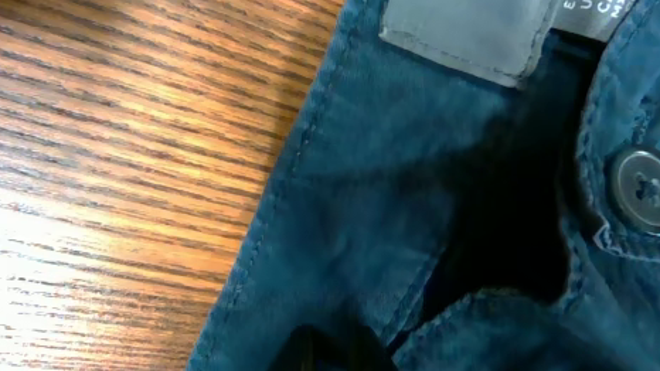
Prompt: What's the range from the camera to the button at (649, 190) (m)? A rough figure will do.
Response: 0.10m

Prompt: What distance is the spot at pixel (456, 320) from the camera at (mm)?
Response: 97mm

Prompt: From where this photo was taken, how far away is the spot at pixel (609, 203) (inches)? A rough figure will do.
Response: 4in

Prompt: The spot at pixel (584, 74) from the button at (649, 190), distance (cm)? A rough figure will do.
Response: 3cm

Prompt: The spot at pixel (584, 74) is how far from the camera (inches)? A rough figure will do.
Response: 4in

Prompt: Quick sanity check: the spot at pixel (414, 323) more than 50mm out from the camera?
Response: yes

